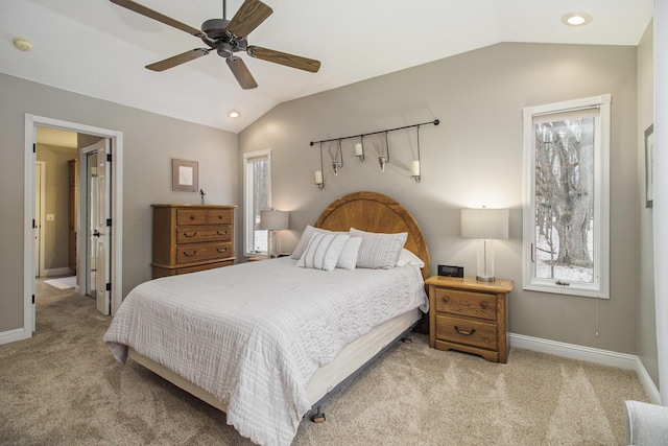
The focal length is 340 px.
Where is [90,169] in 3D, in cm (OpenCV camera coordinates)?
(-359, -78, 501)

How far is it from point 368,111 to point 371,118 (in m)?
0.10

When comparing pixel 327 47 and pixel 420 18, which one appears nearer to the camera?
pixel 420 18

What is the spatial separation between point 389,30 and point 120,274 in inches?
158

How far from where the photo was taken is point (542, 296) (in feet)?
9.98

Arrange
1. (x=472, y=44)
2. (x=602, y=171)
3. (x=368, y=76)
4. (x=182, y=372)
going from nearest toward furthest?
(x=182, y=372) < (x=602, y=171) < (x=472, y=44) < (x=368, y=76)

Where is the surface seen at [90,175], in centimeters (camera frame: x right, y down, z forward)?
(-359, -69, 501)

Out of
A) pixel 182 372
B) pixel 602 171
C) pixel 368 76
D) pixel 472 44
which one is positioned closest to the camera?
pixel 182 372

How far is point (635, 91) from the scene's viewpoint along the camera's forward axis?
2643mm

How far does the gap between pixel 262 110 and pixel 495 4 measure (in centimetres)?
330

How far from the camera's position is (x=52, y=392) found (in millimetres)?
2354

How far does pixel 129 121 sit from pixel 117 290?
2.06 meters

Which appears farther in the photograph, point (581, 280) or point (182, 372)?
point (581, 280)

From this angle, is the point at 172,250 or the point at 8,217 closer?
the point at 8,217

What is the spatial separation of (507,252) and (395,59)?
2247mm

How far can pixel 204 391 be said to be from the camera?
200 cm

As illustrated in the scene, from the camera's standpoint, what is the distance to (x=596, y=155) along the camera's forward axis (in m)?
2.81

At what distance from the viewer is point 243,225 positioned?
5422mm

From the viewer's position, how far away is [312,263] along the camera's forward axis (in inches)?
128

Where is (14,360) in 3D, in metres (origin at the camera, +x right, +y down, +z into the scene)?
(-2.67, 1.15, 2.84)

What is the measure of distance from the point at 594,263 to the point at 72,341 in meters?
4.82

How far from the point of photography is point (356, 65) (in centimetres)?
371

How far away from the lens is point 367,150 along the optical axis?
4039mm
